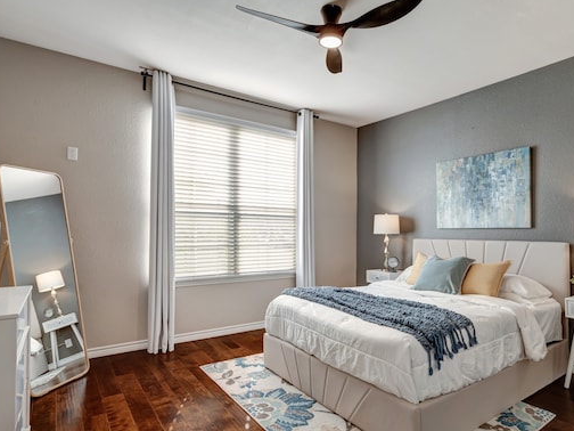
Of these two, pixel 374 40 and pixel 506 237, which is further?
pixel 506 237

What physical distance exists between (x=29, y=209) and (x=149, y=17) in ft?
5.87

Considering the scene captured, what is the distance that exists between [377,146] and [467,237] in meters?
1.91

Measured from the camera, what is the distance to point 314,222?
513 centimetres

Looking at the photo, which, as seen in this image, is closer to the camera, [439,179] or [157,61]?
[157,61]

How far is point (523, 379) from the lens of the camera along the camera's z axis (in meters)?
2.51

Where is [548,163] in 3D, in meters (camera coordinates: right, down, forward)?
(2.47, -0.49, 3.28)

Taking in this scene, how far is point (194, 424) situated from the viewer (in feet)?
7.87

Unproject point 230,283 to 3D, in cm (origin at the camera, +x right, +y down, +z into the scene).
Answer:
(-66, 81, 442)

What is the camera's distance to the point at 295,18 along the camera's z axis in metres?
2.76

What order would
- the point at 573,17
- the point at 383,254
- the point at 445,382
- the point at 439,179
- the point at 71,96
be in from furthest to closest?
the point at 383,254 → the point at 439,179 → the point at 71,96 → the point at 573,17 → the point at 445,382

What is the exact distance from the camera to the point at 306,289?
3329mm

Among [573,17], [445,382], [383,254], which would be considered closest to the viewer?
[445,382]

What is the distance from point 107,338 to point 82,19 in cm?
278

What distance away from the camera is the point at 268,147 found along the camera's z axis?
476 cm

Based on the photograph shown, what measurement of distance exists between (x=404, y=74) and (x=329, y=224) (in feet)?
7.68

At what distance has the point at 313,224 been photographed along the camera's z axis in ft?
16.3

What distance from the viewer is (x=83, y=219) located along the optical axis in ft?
11.8

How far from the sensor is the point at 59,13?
2869 mm

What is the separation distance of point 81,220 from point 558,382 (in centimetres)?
443

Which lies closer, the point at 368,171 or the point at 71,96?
the point at 71,96

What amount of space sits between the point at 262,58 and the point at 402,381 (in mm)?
2913

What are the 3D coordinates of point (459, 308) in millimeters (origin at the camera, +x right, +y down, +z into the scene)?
(1280, 687, 2617)
